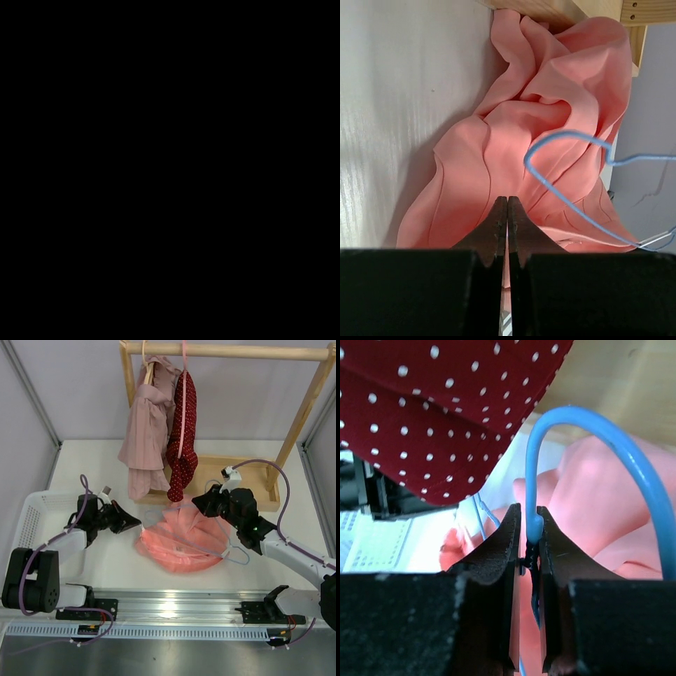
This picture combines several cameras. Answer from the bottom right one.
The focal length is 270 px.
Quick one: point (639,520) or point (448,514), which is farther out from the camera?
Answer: Point (448,514)
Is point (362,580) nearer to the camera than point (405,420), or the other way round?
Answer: Point (362,580)
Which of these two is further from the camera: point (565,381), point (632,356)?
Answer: Point (565,381)
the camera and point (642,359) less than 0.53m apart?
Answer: Yes
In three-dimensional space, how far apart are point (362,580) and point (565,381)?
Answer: Approximately 0.412m
